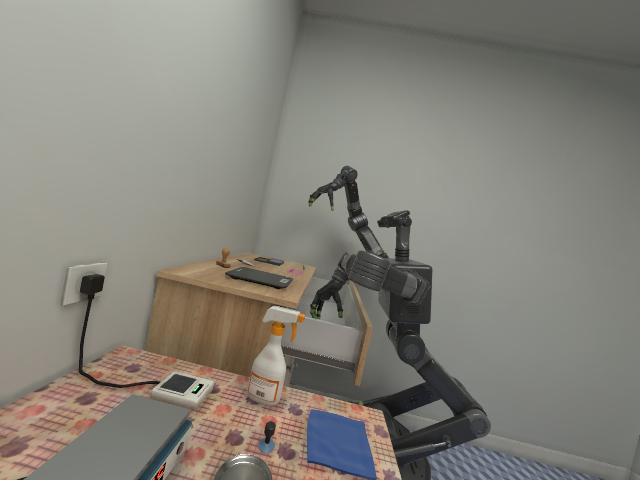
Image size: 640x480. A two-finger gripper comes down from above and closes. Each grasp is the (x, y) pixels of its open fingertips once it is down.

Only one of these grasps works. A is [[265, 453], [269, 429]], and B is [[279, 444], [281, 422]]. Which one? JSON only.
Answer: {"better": "A", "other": "slips"}

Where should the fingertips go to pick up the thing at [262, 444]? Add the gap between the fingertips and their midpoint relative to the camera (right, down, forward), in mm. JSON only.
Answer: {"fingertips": [[257, 438], [278, 442]], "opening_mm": 40, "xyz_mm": [-100, 382, 460]}

